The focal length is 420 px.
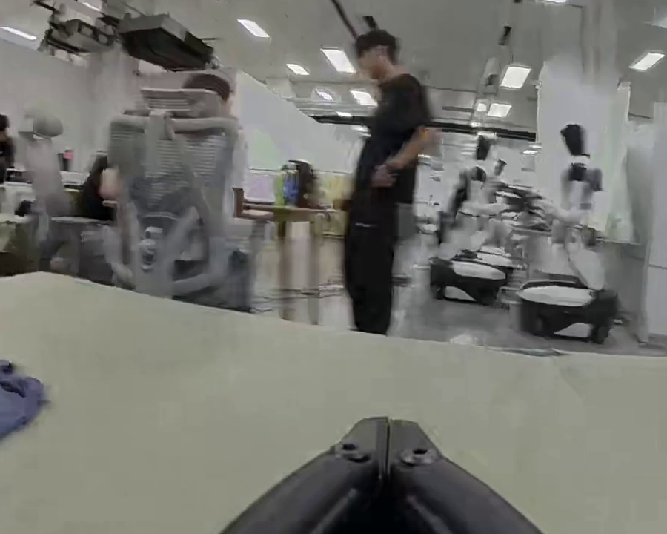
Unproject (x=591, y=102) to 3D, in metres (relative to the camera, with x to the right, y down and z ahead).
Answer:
(3.580, -2.300, 4.866)

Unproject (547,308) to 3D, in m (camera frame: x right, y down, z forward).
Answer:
(1.453, 0.307, 2.635)

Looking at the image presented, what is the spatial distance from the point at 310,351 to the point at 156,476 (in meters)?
0.49

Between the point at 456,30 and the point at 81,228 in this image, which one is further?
the point at 456,30

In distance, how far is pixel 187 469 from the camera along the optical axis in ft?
1.42

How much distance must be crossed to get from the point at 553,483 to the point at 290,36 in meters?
8.27

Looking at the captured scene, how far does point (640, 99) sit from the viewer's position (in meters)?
5.18

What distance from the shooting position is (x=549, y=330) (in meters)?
2.66

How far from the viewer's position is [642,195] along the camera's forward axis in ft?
8.67

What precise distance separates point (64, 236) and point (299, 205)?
120.6cm

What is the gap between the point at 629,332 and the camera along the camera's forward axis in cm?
271.1

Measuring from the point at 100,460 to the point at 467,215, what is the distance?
3692 millimetres

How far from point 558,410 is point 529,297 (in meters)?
2.35

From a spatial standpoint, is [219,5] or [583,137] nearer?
[583,137]

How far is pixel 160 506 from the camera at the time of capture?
362 millimetres

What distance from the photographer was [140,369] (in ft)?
2.24

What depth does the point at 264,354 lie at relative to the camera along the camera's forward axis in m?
0.83

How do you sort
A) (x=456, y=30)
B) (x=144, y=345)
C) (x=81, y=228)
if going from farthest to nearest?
1. (x=456, y=30)
2. (x=81, y=228)
3. (x=144, y=345)

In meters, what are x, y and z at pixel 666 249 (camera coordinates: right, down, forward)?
(2.350, -0.086, 2.363)

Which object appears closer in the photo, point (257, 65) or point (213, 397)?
point (213, 397)

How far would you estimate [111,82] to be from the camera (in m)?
6.74

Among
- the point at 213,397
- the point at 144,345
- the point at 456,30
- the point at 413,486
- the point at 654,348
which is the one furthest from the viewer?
the point at 456,30

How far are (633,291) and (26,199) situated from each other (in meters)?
4.51
